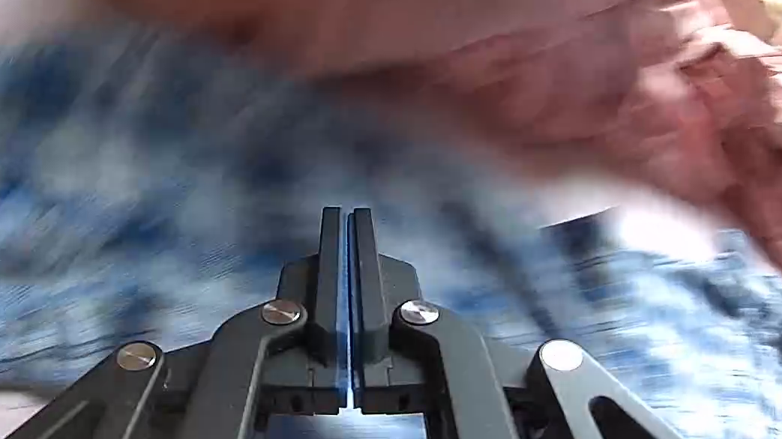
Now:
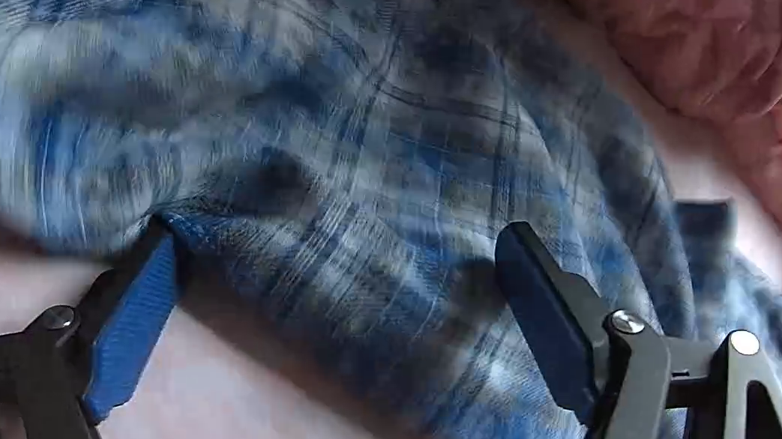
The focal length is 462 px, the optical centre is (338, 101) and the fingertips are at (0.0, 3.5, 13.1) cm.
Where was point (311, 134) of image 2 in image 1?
[166, 262]
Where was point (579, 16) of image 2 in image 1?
[413, 90]
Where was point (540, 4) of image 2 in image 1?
[363, 97]
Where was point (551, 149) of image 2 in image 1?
[394, 223]
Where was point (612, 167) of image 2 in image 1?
[462, 220]
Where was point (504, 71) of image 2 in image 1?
[333, 168]
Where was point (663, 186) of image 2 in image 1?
[520, 221]
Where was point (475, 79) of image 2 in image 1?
[303, 183]
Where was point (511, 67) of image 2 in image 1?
[341, 163]
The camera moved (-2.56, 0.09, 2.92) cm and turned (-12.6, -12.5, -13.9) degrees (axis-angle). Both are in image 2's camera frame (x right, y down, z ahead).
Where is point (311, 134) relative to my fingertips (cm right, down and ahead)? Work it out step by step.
In image 1: (166, 262)
Lens distortion: too large to triangulate
Estimated depth ≈ 11.3 cm
Right of the camera = (x - centre x) × depth / focal length = (311 - 338) × 11.3 / 462 = -0.7 cm
Down from the camera = (y - centre y) × depth / focal length = (134 - 101) × 11.3 / 462 = 0.8 cm
From the fingertips = (right, down, depth) - fingertips = (-0.7, 0.8, 11.3) - (0.0, 3.5, 13.1) = (-0.7, -2.7, -1.8) cm
If I closed now, would that point be between the fingertips? no
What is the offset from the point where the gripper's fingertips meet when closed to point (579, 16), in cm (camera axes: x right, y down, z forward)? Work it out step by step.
In image 1: (413, 90)
Lens distortion: too large to triangulate
Estimated depth ≈ 26.1 cm
Right of the camera ≈ 15.3 cm
Down from the camera ≈ -5.4 cm
From the fingertips = (right, down, depth) - fingertips = (15.3, -5.4, 26.1) - (0.0, 3.5, 13.1) = (15.3, -8.9, 13.0) cm
If I closed now, would that point be between the fingertips? no
